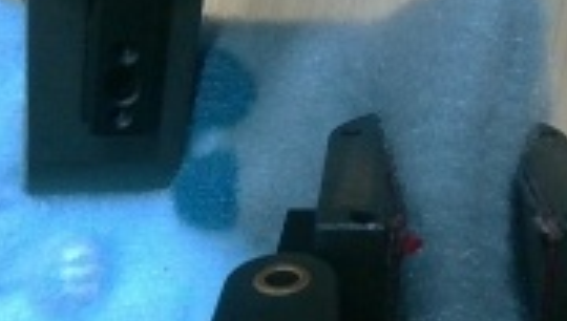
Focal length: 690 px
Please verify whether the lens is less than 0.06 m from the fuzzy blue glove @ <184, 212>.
No
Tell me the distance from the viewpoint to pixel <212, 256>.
11.8 cm
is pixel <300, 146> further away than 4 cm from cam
Yes
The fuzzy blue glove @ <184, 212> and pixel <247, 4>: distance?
17.6 cm
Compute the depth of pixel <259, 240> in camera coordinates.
10.1 cm
